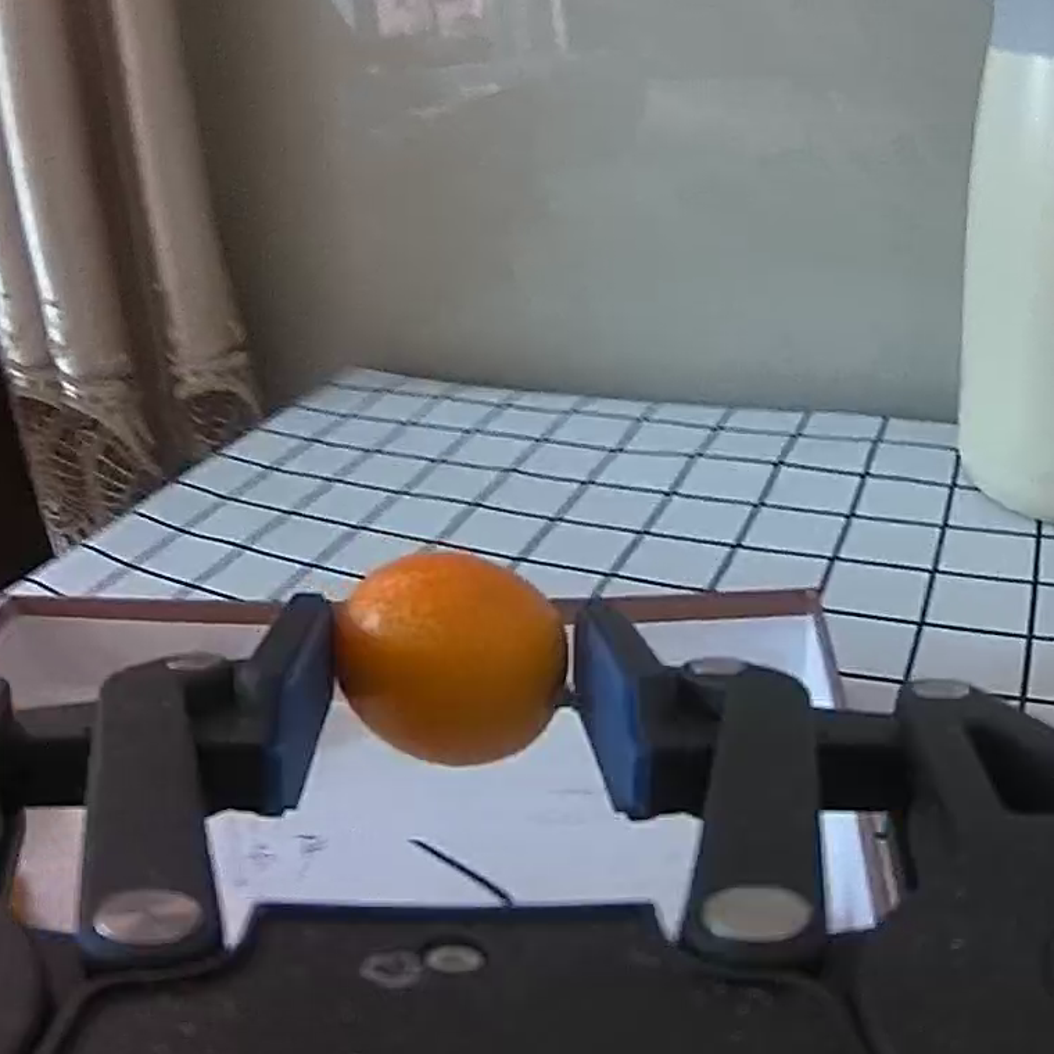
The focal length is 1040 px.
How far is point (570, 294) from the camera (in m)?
0.65
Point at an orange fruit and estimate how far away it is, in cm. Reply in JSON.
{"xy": [447, 645], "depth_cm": 12.8}
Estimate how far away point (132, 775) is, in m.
0.07
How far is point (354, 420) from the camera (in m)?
0.66
